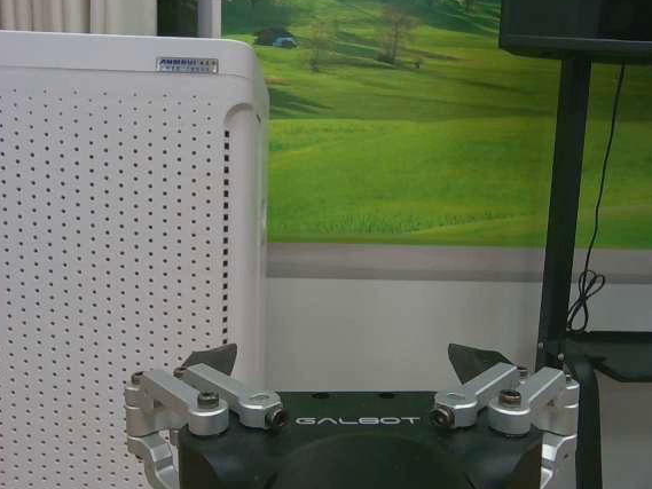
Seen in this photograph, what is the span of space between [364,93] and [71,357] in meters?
0.795

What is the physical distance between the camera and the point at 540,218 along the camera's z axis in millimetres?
1071

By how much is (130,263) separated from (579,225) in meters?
0.999

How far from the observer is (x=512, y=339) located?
110.2 centimetres

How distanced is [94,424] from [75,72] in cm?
41.9

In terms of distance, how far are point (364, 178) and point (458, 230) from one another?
256 mm

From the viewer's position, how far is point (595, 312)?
1.099m

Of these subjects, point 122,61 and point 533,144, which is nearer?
point 122,61

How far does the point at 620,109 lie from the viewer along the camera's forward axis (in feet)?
3.440

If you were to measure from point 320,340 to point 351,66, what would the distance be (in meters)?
0.643

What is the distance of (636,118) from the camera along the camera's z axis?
1.051 meters

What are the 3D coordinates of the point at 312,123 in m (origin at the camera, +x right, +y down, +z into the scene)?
(-0.032, -0.278, 1.033)

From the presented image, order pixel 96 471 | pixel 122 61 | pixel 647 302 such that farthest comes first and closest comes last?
pixel 647 302, pixel 96 471, pixel 122 61

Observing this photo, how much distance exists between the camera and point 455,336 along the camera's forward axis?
109.5 cm

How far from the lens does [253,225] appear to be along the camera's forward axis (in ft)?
1.936

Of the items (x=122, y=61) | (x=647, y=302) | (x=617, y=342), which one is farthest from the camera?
(x=647, y=302)

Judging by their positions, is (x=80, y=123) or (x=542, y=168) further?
(x=542, y=168)

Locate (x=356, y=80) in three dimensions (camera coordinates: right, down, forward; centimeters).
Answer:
(7.0, -37.2, 102.6)

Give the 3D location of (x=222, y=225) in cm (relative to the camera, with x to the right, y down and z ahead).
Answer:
(-12.2, -2.3, 53.1)

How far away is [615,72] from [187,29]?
38.58 inches

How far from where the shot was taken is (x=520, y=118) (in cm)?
104.5

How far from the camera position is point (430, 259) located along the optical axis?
1075 millimetres
